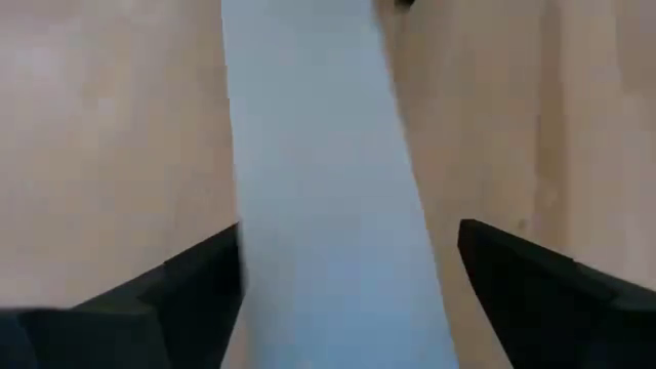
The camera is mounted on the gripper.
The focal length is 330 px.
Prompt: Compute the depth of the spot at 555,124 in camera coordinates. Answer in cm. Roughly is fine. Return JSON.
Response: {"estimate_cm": 17}

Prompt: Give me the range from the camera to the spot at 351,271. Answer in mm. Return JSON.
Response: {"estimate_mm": 92}

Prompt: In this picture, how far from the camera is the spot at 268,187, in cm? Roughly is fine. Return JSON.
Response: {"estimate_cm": 10}

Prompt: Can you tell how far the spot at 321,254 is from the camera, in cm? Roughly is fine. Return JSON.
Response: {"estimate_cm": 9}

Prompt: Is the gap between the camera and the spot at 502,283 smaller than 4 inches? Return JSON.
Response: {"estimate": true}

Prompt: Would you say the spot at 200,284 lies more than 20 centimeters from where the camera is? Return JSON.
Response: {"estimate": false}

